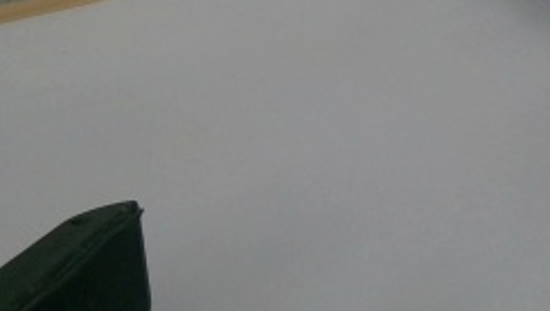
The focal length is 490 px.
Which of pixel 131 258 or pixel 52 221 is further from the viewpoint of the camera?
pixel 52 221

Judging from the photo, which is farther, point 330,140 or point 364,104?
point 364,104

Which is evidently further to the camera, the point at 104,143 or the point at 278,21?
the point at 278,21

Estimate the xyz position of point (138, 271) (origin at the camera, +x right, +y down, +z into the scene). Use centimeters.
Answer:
(-2.4, 2.1, 8.8)

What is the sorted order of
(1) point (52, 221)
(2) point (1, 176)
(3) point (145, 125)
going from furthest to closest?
1. (3) point (145, 125)
2. (2) point (1, 176)
3. (1) point (52, 221)

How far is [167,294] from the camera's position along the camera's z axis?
17.9 cm

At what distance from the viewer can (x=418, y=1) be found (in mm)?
388

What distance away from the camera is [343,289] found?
17.5 cm

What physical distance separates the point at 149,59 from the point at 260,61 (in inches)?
2.73

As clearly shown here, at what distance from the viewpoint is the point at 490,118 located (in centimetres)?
25.7

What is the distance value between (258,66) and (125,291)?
0.239 metres

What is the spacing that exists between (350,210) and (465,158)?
0.068 meters

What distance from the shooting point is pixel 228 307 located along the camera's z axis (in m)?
0.173

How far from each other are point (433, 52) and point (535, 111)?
0.269 ft

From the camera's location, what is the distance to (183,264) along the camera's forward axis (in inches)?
7.48

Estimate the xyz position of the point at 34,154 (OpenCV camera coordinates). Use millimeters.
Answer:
(-114, 0, 250)

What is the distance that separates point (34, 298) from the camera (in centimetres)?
6.4

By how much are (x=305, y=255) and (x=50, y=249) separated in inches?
4.91

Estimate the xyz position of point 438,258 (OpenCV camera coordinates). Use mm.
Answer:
(64, 40, 184)

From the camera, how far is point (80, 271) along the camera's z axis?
0.073 m

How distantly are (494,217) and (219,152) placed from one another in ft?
0.431

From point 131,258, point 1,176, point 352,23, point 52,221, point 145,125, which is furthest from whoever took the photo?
point 352,23

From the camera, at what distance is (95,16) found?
14.82 inches
